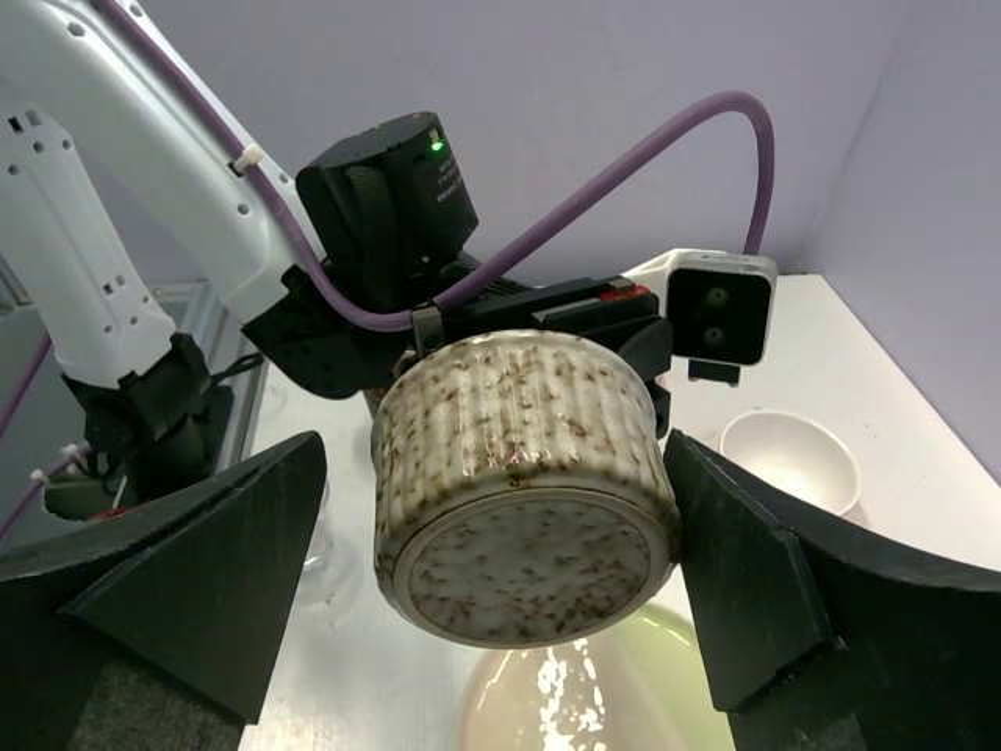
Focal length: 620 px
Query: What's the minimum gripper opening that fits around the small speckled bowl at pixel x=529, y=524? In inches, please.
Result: 2.3
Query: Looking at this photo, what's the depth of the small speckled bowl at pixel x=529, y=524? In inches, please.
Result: 4.7
